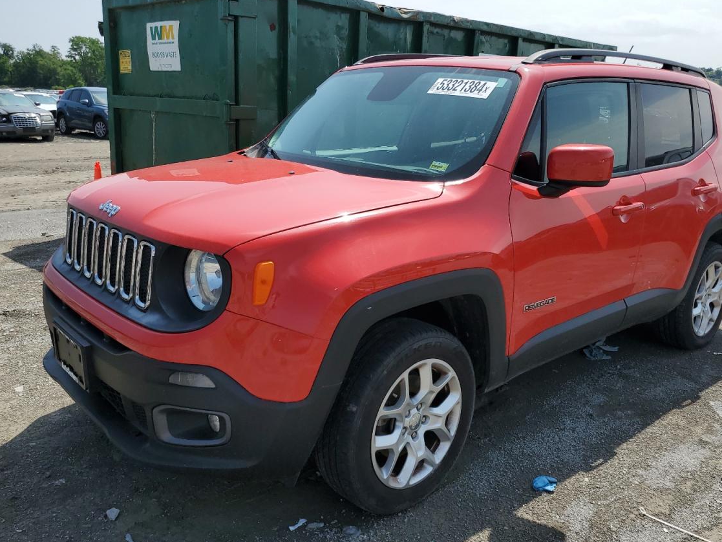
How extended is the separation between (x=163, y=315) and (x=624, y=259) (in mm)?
2498

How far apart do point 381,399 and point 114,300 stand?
1.10m

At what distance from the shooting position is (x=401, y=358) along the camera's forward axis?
257cm

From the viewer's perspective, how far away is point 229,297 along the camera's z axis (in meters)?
2.24

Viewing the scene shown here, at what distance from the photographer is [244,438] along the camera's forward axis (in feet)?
7.64

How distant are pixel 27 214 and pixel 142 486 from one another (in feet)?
24.1

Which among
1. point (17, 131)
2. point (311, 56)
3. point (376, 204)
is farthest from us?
point (17, 131)

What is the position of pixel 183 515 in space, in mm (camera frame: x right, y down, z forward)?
(-751, 1037, 2794)

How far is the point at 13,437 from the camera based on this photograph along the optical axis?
3.32 meters

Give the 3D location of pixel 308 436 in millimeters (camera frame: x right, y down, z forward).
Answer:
(-192, 607, 2426)

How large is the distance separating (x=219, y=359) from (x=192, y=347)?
100mm

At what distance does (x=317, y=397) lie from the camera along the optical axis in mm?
2382

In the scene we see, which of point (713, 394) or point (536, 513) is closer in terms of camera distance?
point (536, 513)

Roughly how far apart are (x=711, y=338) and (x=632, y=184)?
1.99 m

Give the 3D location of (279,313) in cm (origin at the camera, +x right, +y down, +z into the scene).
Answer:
(-28, 14, 224)

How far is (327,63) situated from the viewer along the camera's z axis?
6.49 m

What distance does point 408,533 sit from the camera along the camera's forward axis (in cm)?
273

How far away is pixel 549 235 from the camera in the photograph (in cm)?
309

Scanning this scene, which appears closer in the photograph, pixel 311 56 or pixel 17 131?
pixel 311 56

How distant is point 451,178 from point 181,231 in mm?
1201

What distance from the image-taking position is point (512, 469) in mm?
3234

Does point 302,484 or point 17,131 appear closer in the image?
point 302,484

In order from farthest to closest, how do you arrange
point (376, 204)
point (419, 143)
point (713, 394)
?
1. point (713, 394)
2. point (419, 143)
3. point (376, 204)
